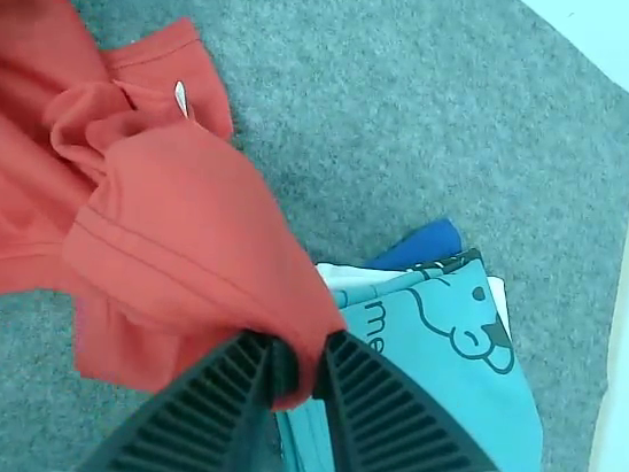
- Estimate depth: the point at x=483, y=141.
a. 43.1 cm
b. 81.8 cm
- a.
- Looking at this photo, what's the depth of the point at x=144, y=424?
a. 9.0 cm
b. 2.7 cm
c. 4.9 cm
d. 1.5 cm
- a.
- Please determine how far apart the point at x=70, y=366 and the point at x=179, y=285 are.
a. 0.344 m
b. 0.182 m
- b.
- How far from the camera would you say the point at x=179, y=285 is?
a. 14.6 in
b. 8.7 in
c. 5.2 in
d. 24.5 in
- c.
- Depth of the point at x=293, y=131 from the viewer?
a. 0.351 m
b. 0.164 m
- a.
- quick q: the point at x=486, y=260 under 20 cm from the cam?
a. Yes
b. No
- b.
